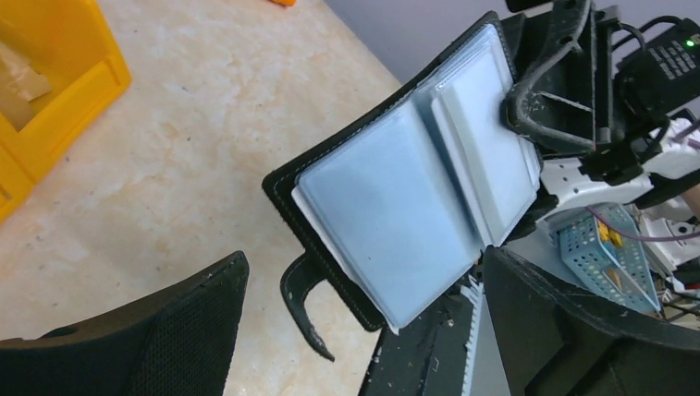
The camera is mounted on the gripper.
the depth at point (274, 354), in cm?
Its depth is about 32.3 centimeters.
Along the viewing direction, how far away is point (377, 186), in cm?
Point (377, 186) sits about 17.1 centimeters away.
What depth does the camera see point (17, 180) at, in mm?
It's 238 millimeters away.
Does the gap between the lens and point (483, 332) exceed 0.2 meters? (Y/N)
Y
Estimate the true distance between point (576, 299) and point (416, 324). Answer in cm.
It's about 35.6 centimeters.
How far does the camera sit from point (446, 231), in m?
About 0.191 meters from the camera.
